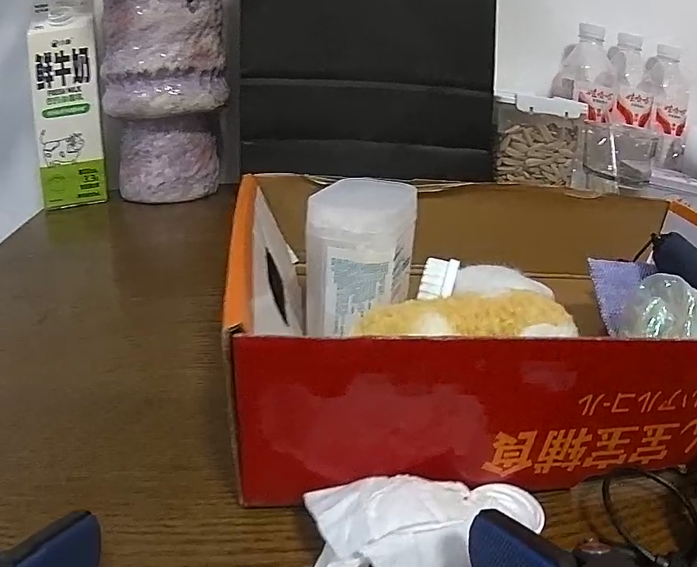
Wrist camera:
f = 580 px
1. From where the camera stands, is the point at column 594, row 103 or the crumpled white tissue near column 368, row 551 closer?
Closer: the crumpled white tissue near column 368, row 551
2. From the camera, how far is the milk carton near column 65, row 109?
The camera is 53.8 cm from the milk carton near column 65, row 109.
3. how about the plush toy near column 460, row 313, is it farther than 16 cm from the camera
Yes
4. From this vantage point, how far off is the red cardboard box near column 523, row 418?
Approximately 18.7 cm.
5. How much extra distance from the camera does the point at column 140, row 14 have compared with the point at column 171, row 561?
It's 31.9 cm farther away.
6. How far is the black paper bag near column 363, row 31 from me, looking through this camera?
53.7 cm.
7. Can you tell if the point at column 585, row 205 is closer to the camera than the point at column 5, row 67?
Yes
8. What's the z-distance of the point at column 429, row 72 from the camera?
The point at column 429, row 72 sits about 55.4 cm away.
